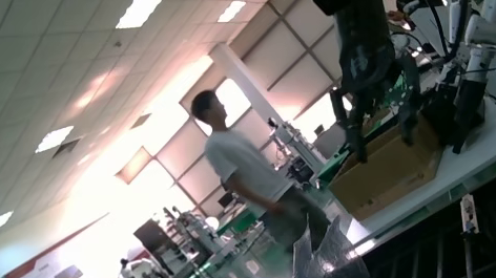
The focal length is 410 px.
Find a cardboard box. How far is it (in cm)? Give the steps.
Pixel: (399, 167)
Edges: (337, 198), (437, 138)
Size in the image = √((437 - 337)² + (198 - 138)²) = 117 px
Real size ≈ 37.6 cm
Depth = focal length · real size / size in the image = 410 · 37.6 / 117 = 131.8 cm
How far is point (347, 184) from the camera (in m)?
1.314
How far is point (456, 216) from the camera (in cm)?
57.6
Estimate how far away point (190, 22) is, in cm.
643.4
